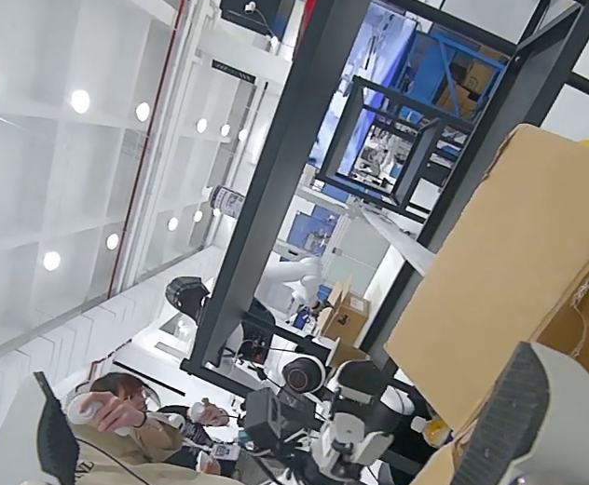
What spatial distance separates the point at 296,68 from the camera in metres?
0.715

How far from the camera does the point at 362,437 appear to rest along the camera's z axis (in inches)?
18.75

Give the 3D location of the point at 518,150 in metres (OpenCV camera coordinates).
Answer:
(0.170, -0.068, 0.359)

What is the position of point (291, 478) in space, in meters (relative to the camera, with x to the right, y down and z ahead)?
(-0.006, 0.283, 0.494)

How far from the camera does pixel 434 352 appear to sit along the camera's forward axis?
38.3 cm

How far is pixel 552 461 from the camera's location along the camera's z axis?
0.232 ft

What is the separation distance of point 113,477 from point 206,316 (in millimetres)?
376

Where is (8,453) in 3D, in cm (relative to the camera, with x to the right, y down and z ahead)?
(-5.8, 4.3, 8.4)

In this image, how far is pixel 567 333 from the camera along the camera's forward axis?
30.3 centimetres

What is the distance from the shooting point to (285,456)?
49.0 centimetres

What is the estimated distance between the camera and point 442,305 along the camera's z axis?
39.1 cm

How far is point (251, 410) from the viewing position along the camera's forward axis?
0.486 metres

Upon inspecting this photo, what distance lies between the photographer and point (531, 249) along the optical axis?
33.3 centimetres
